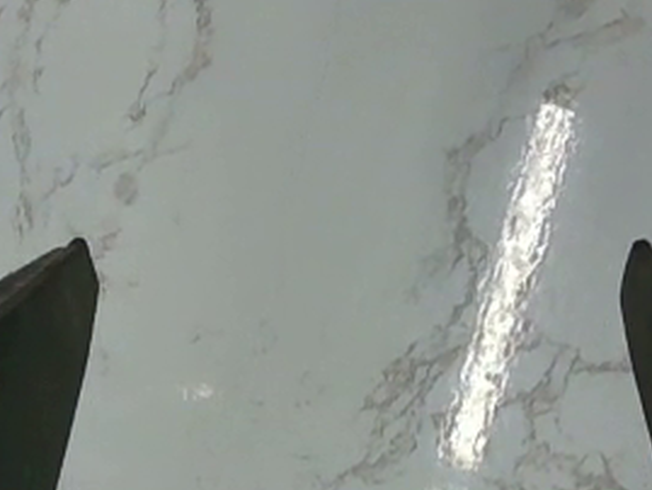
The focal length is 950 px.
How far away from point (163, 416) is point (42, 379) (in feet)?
0.825

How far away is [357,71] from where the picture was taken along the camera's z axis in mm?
322

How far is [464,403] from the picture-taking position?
1.009 ft

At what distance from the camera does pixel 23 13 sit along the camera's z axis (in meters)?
0.413

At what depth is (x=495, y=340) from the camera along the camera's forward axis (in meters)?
0.300

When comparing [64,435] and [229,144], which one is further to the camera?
[229,144]

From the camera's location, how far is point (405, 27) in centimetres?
31.1

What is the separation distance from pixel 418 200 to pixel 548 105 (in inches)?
2.11

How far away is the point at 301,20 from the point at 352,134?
0.047 m

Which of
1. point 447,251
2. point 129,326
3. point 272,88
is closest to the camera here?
point 447,251

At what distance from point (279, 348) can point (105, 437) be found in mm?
97

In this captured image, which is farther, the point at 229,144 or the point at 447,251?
the point at 229,144

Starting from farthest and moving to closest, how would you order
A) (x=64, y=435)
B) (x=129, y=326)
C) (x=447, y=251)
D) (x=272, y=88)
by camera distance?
(x=129, y=326) > (x=272, y=88) > (x=447, y=251) > (x=64, y=435)

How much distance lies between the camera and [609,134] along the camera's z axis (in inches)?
10.87

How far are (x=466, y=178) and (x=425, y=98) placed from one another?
0.099 ft

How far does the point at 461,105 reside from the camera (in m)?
0.302

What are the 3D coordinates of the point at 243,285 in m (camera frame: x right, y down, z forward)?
(-0.030, 0.014, 0.353)

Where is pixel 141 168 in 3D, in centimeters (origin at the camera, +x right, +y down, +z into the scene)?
(-7.3, -3.1, 37.8)

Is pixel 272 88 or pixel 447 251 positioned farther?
pixel 272 88

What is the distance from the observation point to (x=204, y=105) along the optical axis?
1.179ft

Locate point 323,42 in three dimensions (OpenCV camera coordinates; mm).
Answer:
(-1, -71, 329)

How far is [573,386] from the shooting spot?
0.287 metres

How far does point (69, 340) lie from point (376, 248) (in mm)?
187
